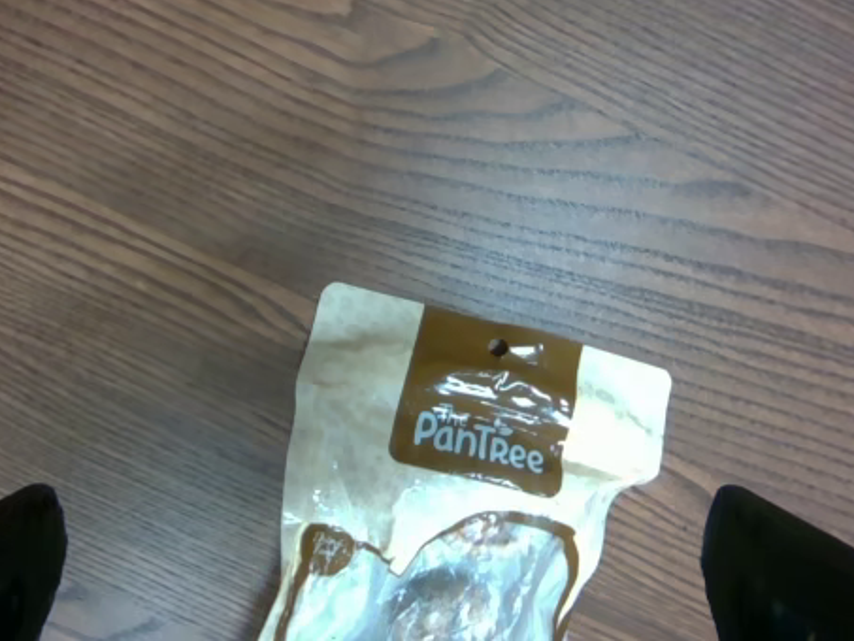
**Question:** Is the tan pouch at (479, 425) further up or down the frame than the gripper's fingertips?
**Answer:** up

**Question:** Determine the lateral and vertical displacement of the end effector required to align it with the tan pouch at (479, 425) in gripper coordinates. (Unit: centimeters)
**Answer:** 4.2 cm to the right, 7.9 cm down

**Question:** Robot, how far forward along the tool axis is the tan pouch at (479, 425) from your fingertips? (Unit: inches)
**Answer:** 5.0 in

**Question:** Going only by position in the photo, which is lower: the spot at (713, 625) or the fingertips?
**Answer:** the spot at (713, 625)

